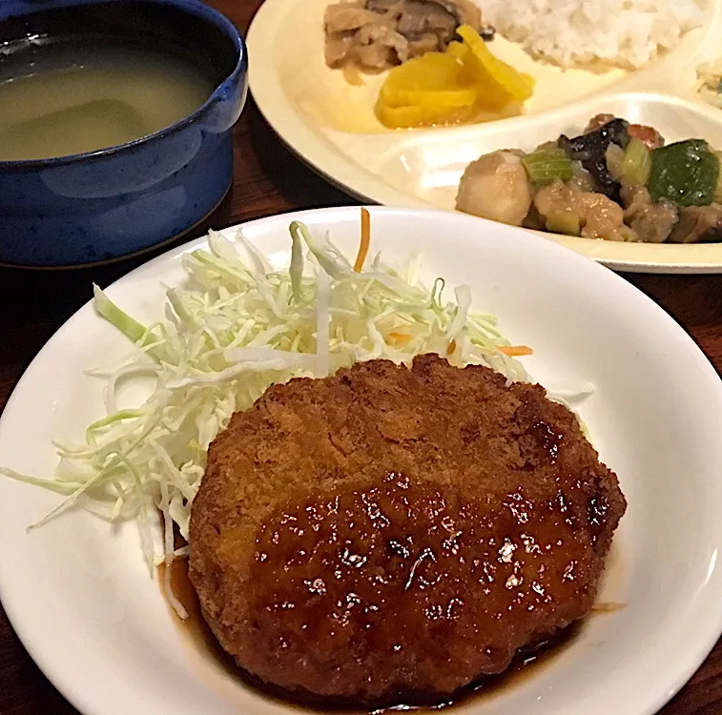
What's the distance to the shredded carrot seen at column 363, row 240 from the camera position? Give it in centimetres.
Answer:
The range from the camera to the shredded carrot seen at column 363, row 240 is 37.0 cm.
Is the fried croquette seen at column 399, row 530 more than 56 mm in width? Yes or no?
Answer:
Yes.
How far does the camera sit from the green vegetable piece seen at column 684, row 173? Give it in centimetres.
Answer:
The estimated depth of the green vegetable piece seen at column 684, row 173 from the camera is 44.4 cm.
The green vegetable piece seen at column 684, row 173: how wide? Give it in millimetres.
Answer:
The green vegetable piece seen at column 684, row 173 measures 26 mm across.
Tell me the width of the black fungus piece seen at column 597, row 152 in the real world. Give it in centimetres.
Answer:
To grasp the black fungus piece seen at column 597, row 152, the gripper must open about 2.4 cm.
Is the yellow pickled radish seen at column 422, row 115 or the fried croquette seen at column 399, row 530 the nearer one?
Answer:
Between the yellow pickled radish seen at column 422, row 115 and the fried croquette seen at column 399, row 530, the lens is nearest to the fried croquette.
